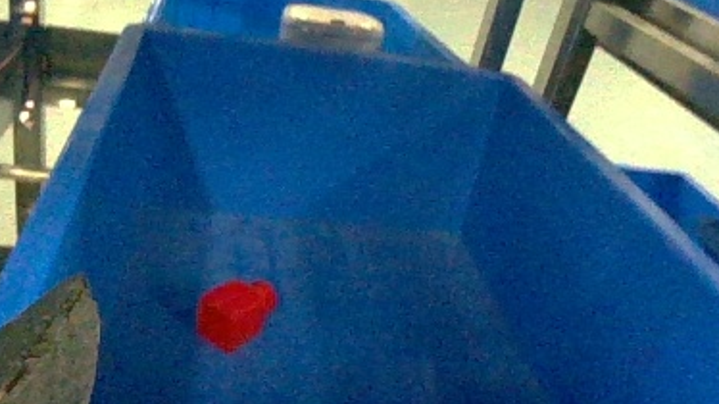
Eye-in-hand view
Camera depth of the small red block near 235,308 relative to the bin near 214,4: closer.
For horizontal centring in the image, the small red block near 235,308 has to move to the right.
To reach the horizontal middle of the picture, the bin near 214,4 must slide right.
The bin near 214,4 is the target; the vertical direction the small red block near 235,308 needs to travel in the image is up.
